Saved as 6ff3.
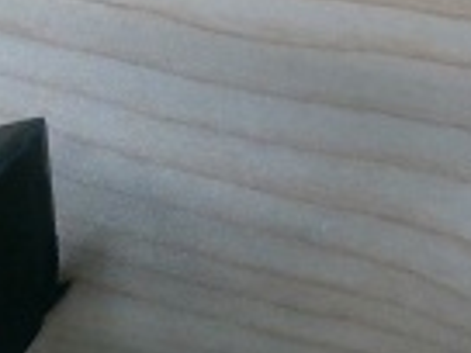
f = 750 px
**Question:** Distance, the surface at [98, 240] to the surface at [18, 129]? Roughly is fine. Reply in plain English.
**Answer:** I get 1 in.

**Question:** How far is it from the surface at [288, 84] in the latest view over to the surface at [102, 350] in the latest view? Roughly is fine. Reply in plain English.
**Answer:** Close to 2 in.

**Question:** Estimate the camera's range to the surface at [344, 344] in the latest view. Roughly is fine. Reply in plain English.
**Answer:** Estimated at 4 in.

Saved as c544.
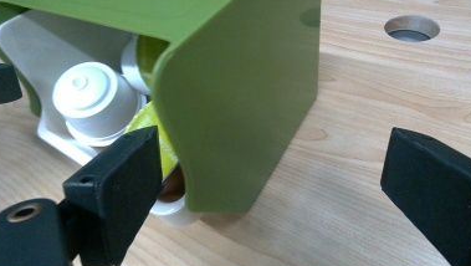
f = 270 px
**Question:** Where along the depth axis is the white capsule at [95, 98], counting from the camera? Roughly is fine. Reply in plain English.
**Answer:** About 6 in.

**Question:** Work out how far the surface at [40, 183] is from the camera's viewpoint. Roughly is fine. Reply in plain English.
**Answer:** I'd estimate 9 in.

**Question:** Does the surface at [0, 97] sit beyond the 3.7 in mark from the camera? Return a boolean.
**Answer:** True

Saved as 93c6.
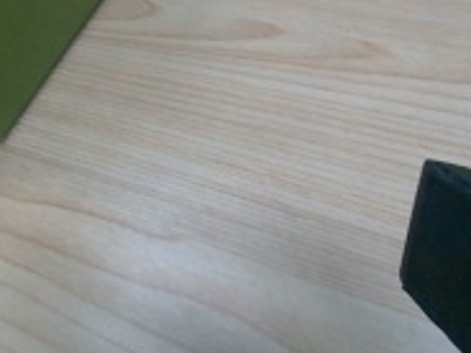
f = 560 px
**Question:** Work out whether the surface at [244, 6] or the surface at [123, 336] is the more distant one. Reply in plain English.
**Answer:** The surface at [244, 6] is the farther one.

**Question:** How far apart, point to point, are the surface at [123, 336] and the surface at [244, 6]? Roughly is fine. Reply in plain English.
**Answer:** Best guess: 5 in.

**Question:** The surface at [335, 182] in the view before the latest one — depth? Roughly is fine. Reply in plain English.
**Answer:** 7 in, roughly.

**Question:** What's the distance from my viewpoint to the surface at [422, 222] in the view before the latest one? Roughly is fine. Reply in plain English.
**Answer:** I'd estimate 3 in.

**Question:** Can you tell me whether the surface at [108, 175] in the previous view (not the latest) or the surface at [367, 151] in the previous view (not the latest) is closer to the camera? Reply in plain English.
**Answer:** Closer: the surface at [108, 175] in the previous view (not the latest)

